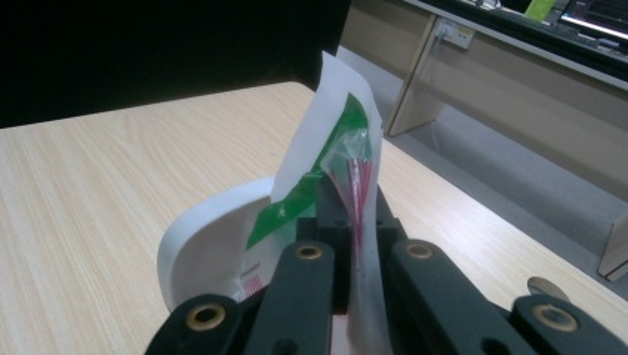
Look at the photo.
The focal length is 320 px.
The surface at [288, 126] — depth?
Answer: Roughly 0.529 m.
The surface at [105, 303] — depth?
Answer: Roughly 0.259 m.
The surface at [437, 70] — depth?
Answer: Roughly 1.608 m.
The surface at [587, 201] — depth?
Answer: Roughly 1.845 m.
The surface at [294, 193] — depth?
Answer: Roughly 0.113 m.
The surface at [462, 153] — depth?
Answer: Roughly 1.963 m.
